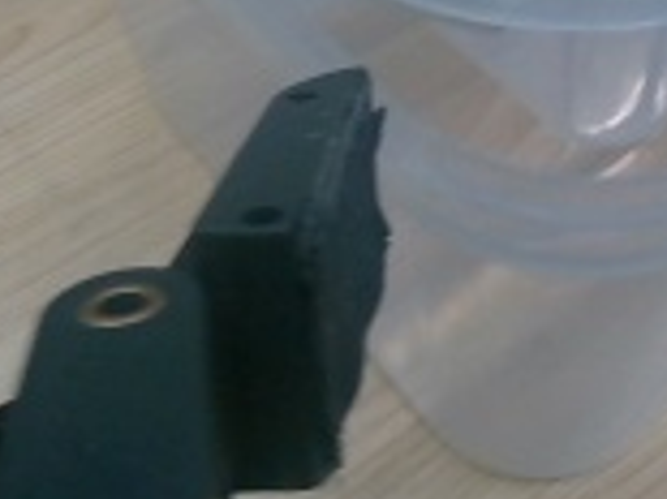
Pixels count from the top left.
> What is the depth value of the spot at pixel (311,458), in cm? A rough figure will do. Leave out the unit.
9
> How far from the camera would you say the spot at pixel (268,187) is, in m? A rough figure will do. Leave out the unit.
0.09
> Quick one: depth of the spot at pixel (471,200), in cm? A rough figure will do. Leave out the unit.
11
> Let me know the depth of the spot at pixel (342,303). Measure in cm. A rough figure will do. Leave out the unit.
9
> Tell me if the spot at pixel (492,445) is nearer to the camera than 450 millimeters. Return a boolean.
true
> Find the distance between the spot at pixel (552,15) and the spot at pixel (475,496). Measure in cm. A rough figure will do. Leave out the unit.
11
